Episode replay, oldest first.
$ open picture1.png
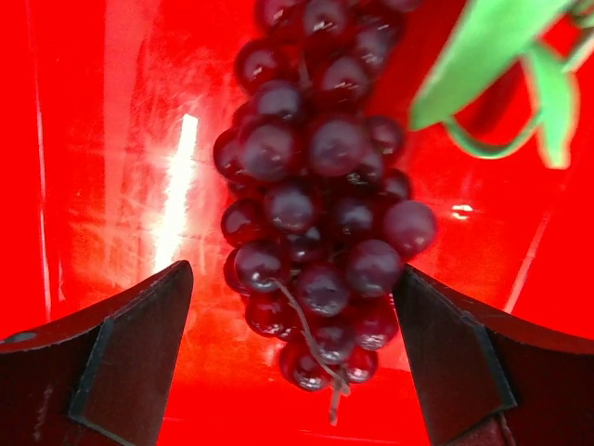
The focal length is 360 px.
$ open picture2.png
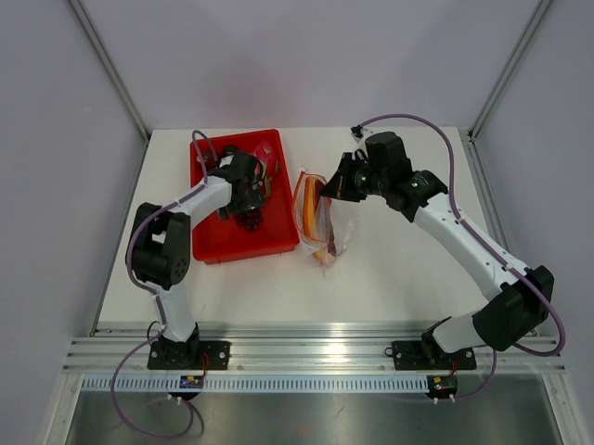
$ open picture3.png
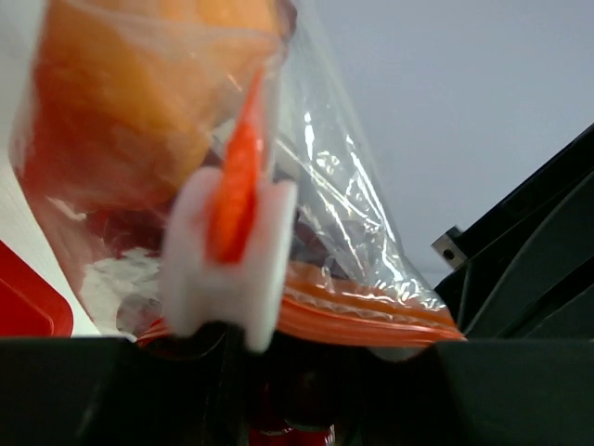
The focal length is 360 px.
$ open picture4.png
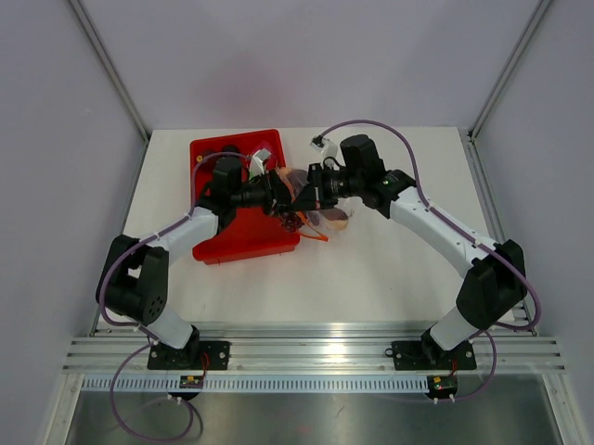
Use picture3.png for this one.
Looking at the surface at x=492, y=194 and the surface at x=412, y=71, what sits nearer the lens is the surface at x=412, y=71.
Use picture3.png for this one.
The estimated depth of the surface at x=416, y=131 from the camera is 591 mm.
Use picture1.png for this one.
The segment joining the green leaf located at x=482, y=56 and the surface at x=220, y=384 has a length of 210 mm.
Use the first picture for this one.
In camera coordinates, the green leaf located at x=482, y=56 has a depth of 111 mm.
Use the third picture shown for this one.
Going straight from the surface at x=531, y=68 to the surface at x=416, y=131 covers 180 mm.
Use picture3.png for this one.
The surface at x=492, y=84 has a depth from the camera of 545 mm.
